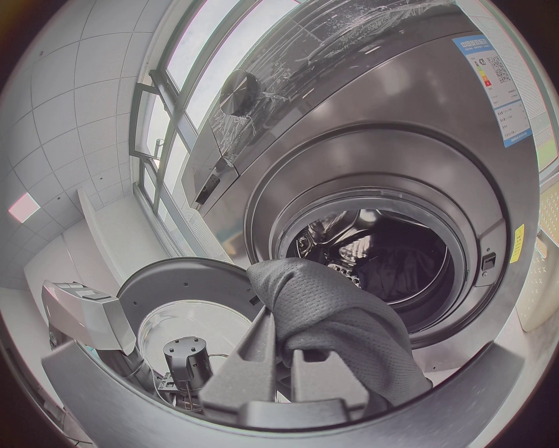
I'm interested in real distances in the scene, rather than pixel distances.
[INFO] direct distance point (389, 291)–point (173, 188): 2675 mm
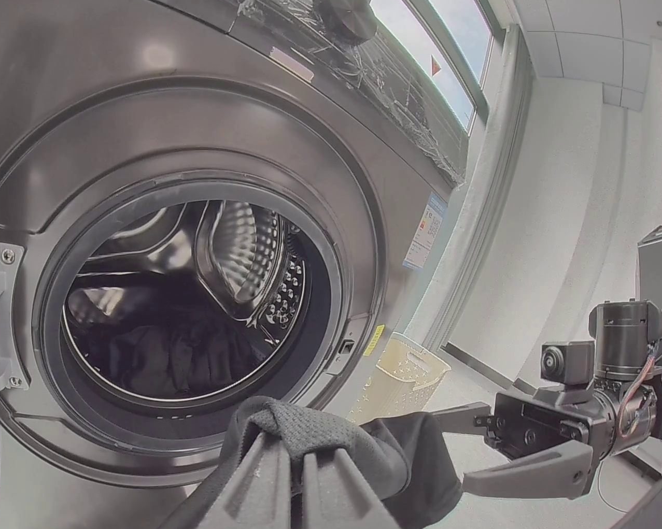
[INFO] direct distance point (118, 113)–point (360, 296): 318 mm
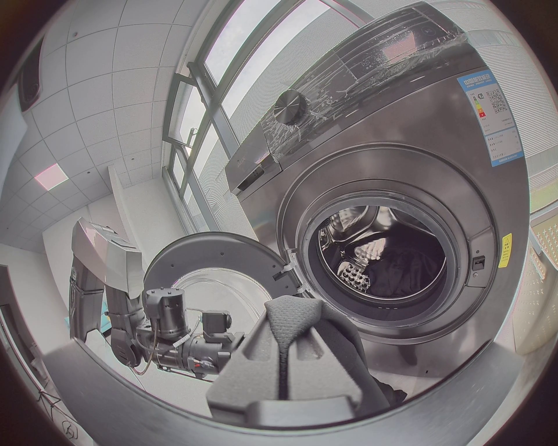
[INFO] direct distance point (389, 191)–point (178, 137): 3256 mm
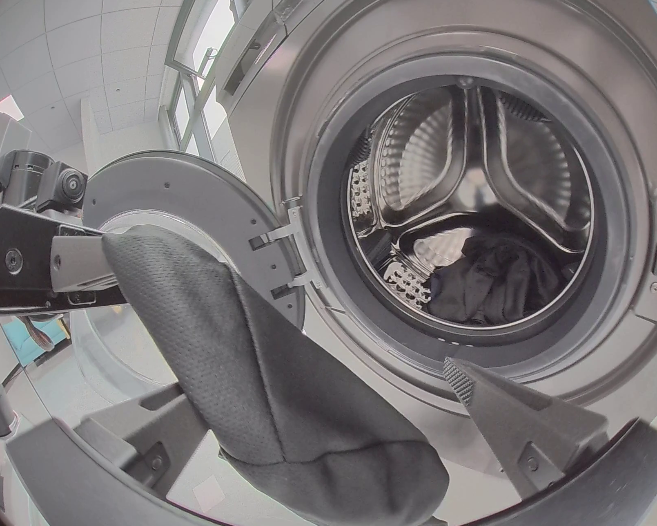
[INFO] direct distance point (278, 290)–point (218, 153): 2426 mm
